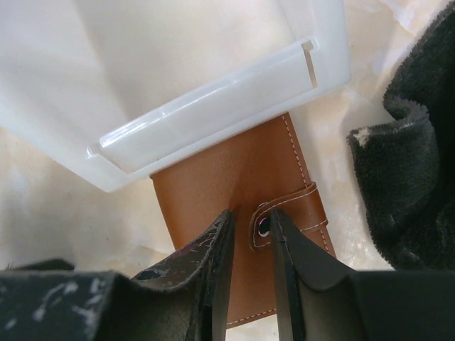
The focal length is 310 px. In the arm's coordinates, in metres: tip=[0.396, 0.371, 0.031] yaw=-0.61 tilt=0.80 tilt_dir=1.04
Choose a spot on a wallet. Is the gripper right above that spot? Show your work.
Wallet: pixel (245, 177)
Where the gripper would land: (254, 213)
Error right in the image ≈ -0.004 m
Error up in the image ≈ 0.018 m
Image right, in the arm's axes = (cos(yaw), sin(yaw)) = (cos(-0.61), sin(-0.61)) = (0.820, -0.573)
Image up, in the arm's axes = (-sin(yaw), cos(yaw)) = (0.573, 0.820)
Move = error right × image right + error up × image up = -0.004 × (0.820, -0.573) + 0.018 × (0.573, 0.820) = (0.007, 0.017) m
Goal = tip + move = (0.396, 0.371) + (0.007, 0.017) = (0.403, 0.388) m
Distance to move = √(0.007² + 0.017²) = 0.018 m
Lined up (within 0.02 m)? 0.018 < 0.02, so yes
